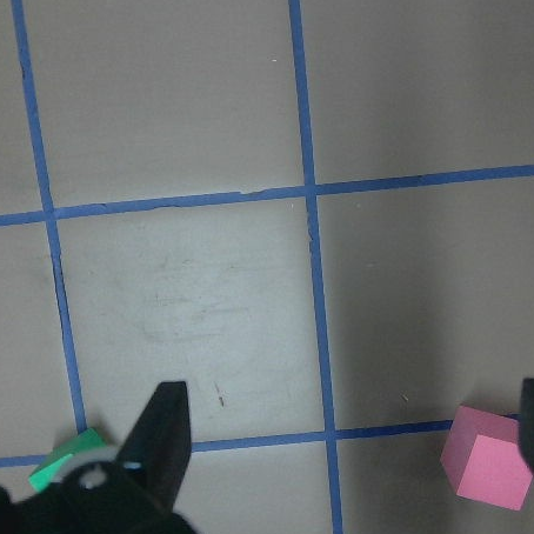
Vertical direction from the gripper axis to the pink cube in wrist view	down
estimated depth of the pink cube (inches)	19
the pink cube lateral offset from the jaws (inches)	5 to the right
